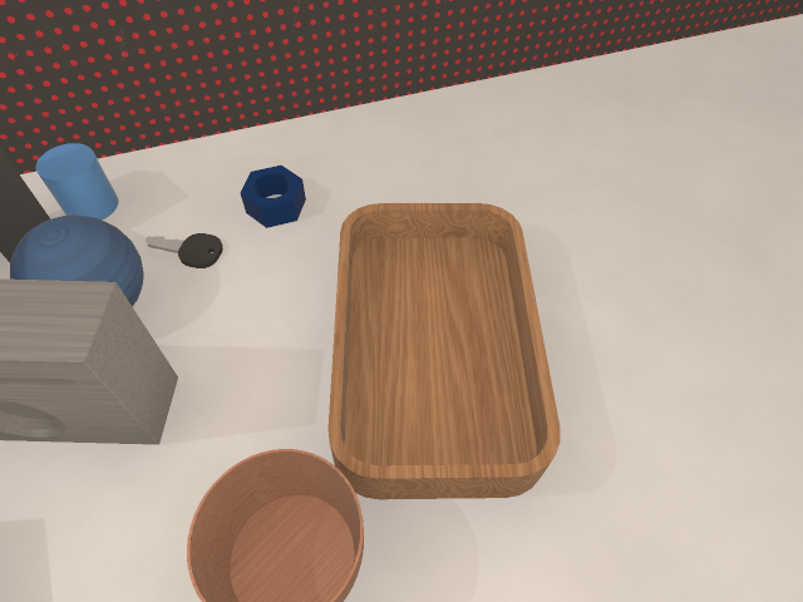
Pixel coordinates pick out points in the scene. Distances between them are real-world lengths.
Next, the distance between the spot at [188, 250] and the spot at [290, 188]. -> Roughly 2.7 inches.
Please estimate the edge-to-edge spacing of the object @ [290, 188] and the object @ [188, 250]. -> Roughly 1.0 inches.
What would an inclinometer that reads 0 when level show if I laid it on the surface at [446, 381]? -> Roughly 0 deg.
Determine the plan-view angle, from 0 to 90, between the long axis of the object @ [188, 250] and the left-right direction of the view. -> Roughly 14 deg.
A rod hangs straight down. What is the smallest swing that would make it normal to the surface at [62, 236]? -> Roughly 9 deg.
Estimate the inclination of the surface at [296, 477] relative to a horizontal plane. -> Roughly 83 deg.
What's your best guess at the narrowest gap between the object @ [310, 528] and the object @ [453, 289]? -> Roughly 0.2 inches.
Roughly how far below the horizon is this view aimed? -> Roughly 55 deg.
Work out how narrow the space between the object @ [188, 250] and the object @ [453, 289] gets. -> Roughly 2.8 inches.
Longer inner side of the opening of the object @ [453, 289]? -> Roughly 5.5 inches.
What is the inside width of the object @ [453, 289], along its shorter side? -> Roughly 3.4 inches.
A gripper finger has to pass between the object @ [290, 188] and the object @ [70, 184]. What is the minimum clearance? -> Roughly 3.1 inches.
